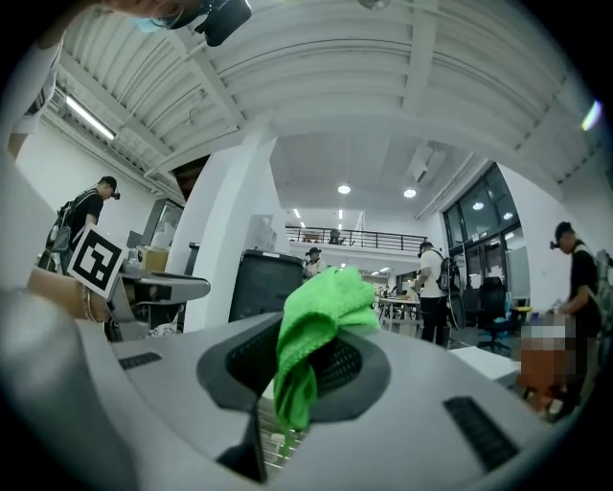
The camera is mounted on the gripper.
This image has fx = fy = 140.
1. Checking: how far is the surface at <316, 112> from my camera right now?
About 1.125 m from the camera.
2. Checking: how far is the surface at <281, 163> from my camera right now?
About 5.191 m from the camera.
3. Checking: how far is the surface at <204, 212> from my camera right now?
About 1.522 m from the camera.
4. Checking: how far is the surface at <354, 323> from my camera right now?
About 0.080 m from the camera.
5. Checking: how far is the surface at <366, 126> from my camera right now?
About 1.123 m from the camera.
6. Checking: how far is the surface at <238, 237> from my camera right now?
About 1.033 m from the camera.
